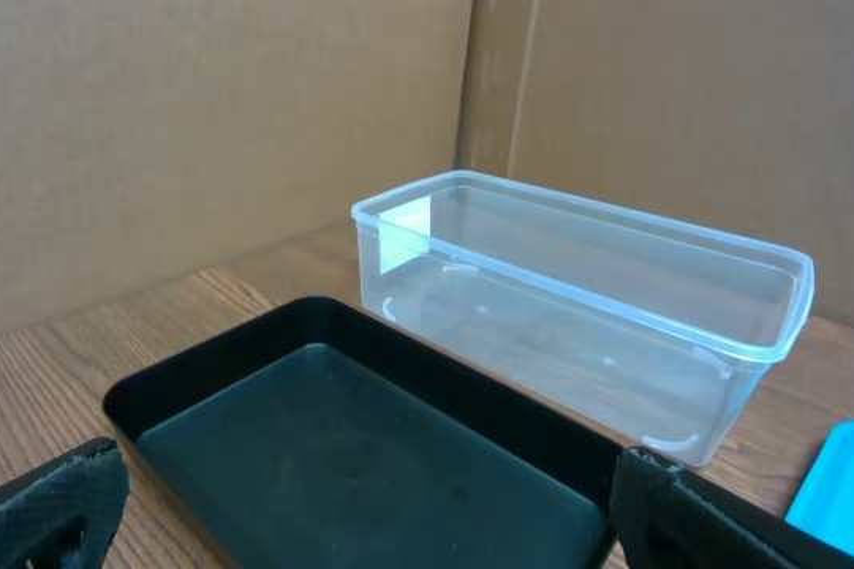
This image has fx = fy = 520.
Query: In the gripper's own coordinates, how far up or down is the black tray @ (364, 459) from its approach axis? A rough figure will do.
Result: 168 mm down
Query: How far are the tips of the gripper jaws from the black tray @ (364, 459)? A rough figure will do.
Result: 241 mm
